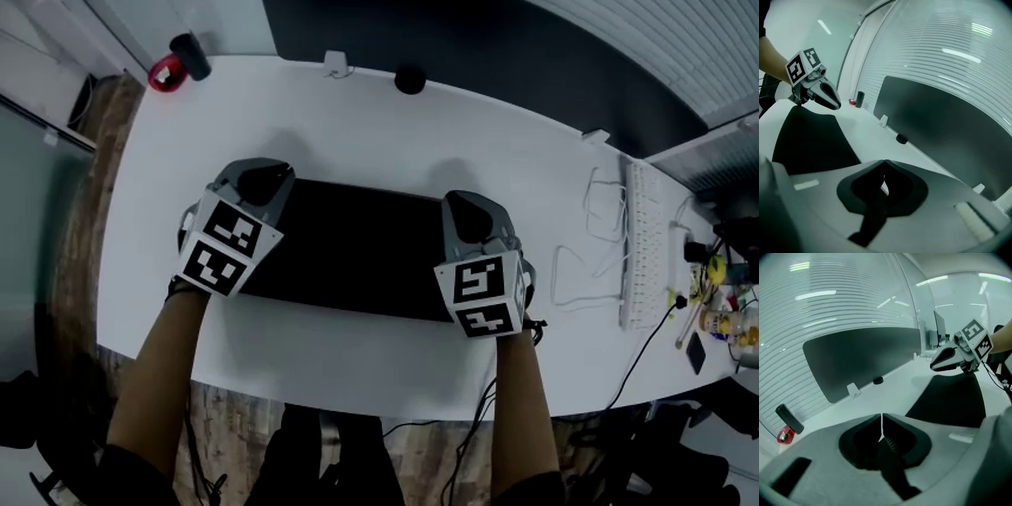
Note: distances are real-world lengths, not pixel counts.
A straight line from pixel (x=923, y=398) to pixel (x=831, y=398) would be 32.3 centimetres long.
The z-distance from the camera to pixel (x=815, y=372) is 18.1 centimetres.
Between pixel (x=819, y=417) and pixel (x=902, y=338), the one that lies farther from the camera is pixel (x=902, y=338).
From the lens, pixel (x=852, y=372) is about 27.4 centimetres away.
Looking through the camera, pixel (x=923, y=398) is about 22.0 centimetres away.
Pixel (x=852, y=372) and pixel (x=819, y=417) sit about 22.1 centimetres from each other.
The z-distance from the camera to pixel (x=839, y=337) is 20.8 centimetres.
The direct distance between pixel (x=815, y=372) and pixel (x=839, y=337) works out to 14.5 centimetres.
